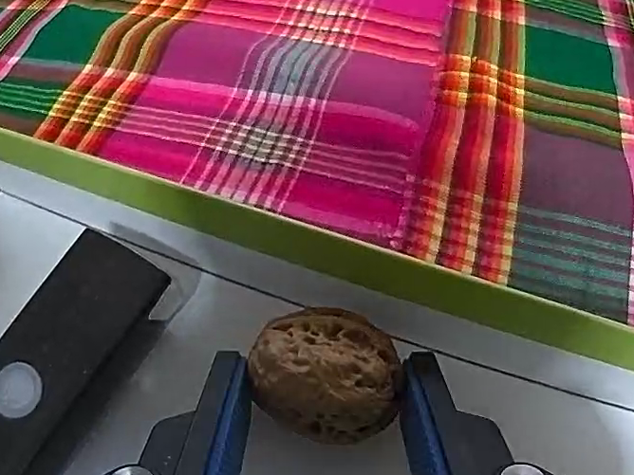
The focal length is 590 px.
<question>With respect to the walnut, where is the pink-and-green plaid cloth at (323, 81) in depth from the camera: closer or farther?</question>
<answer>Farther</answer>
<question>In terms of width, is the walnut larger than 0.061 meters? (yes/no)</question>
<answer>No</answer>
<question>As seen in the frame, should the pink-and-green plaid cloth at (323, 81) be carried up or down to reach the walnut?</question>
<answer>Down</answer>
